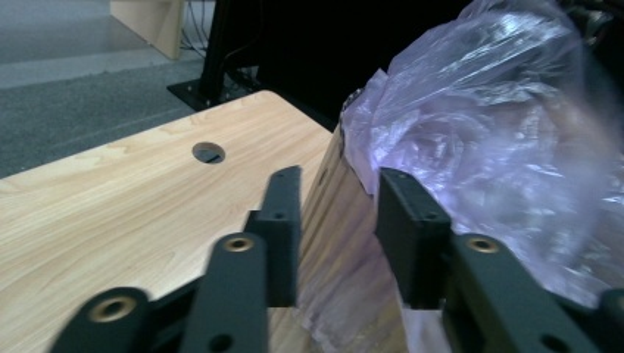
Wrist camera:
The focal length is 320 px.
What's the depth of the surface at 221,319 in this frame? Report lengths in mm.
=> About 50mm from the camera.
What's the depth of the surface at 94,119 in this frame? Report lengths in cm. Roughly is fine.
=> It's about 133cm away.
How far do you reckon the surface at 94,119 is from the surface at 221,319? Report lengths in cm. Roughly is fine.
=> The distance is about 158cm.
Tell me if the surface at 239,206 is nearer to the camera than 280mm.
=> no
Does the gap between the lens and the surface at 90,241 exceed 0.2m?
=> yes
